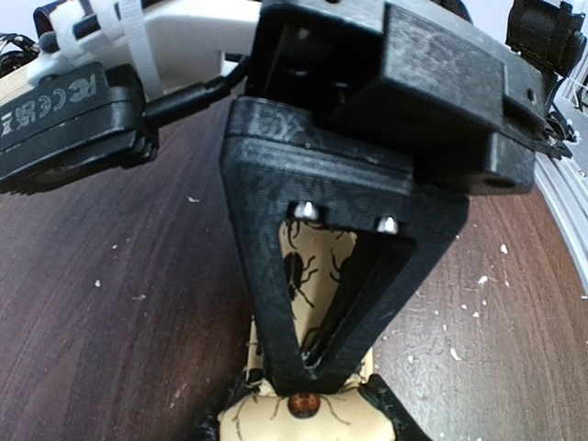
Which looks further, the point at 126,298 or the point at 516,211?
the point at 516,211

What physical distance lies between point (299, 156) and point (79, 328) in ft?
0.395

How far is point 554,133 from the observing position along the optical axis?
0.810 feet

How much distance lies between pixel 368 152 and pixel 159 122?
0.057 metres

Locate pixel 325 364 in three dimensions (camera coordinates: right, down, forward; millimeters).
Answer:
(7, 39, 84)

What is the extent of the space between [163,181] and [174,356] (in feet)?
0.344

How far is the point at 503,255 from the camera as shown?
0.499 ft

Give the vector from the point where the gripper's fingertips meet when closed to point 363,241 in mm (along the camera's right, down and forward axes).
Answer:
(19, -49, 8)

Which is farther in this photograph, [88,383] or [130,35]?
[88,383]

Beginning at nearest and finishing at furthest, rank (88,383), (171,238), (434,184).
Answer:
(434,184) < (88,383) < (171,238)

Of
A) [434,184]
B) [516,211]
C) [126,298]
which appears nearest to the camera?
[434,184]

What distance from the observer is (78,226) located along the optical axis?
14.2 cm

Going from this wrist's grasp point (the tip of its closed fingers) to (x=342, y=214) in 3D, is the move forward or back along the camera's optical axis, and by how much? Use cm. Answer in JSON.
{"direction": "back", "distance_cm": 2.4}

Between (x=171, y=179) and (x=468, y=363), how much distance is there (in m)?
0.182

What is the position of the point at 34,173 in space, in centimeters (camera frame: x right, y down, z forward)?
(-7.2, -1.5, 6.1)

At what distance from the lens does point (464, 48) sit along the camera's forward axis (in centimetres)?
4.3

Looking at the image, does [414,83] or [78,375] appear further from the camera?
[78,375]

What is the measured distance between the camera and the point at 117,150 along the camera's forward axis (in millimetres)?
65

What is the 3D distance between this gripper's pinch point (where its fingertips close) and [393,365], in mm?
39

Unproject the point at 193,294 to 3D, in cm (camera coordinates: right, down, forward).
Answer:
(-4.6, 2.7, 12.5)

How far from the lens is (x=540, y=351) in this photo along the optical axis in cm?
11.4

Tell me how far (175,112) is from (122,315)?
0.089 m

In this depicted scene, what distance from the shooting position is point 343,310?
0.304 ft

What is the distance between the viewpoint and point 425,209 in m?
0.072

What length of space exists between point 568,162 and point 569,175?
3.6 cm

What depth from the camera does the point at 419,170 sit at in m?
0.072

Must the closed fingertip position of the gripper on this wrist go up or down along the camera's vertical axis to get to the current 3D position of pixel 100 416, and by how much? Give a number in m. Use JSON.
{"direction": "down", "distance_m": 0.017}
